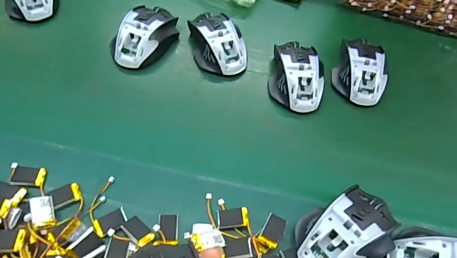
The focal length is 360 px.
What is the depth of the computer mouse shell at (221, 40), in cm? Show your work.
Endpoints: (221, 13), (221, 75)
Real span ~ 8.9 cm
Span in the image = 75 - 13 = 62 px
Depth = focal length * real span / span in the image = 360 * 8.9 / 62 = 51.7 cm
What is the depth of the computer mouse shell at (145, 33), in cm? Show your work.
Endpoints: (113, 39), (177, 39)
Real span ~ 9.2 cm
Span in the image = 177 - 113 = 64 px
Depth = focal length * real span / span in the image = 360 * 9.2 / 64 = 51.7 cm
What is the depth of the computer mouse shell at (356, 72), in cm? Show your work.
Endpoints: (360, 38), (360, 106)
Real span ~ 9.4 cm
Span in the image = 106 - 38 = 68 px
Depth = focal length * real span / span in the image = 360 * 9.4 / 68 = 49.8 cm
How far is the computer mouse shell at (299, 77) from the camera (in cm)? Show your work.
Endpoints: (296, 41), (296, 113)
Real span ~ 9.7 cm
Span in the image = 113 - 41 = 72 px
Depth = focal length * real span / span in the image = 360 * 9.7 / 72 = 48.5 cm
